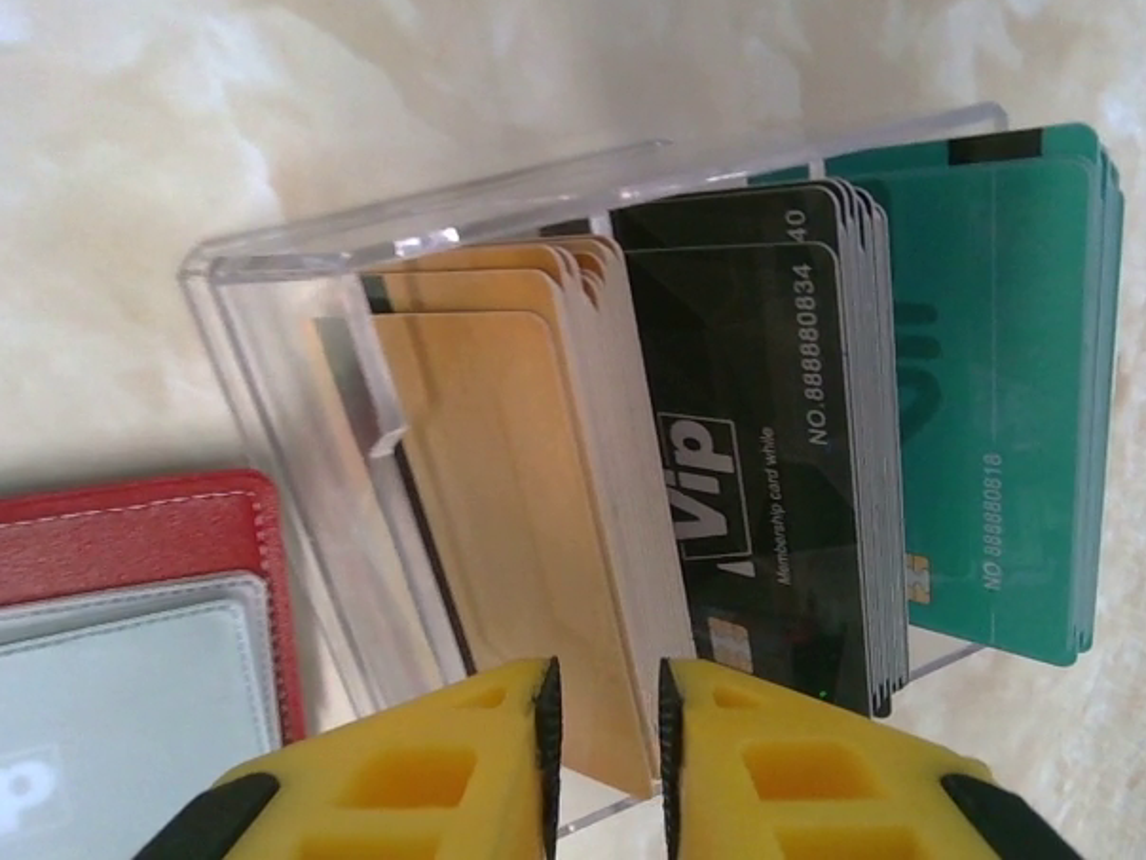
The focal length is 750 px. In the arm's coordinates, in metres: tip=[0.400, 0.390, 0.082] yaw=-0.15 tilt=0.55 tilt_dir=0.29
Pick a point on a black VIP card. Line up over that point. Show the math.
Black VIP card: at (735, 317)
Where the gripper would land: (526, 604)
Offset right in the image ≈ 0.029 m
Offset up in the image ≈ 0.044 m
Image right, in the arm's axes = (cos(yaw), sin(yaw)) = (cos(-0.15), sin(-0.15)) = (0.989, -0.149)
Image up, in the arm's axes = (-sin(yaw), cos(yaw)) = (0.149, 0.989)
Move = offset right × image right + offset up × image up = 0.029 × (0.989, -0.149) + 0.044 × (0.149, 0.989) = (0.035, 0.039) m
Goal = tip + move = (0.400, 0.390) + (0.035, 0.039) = (0.435, 0.429) m
Length of the move = √(0.035² + 0.039²) = 0.052 m
Lined up before moving (within 0.02 m)? 0.052 ≥ 0.02, so no
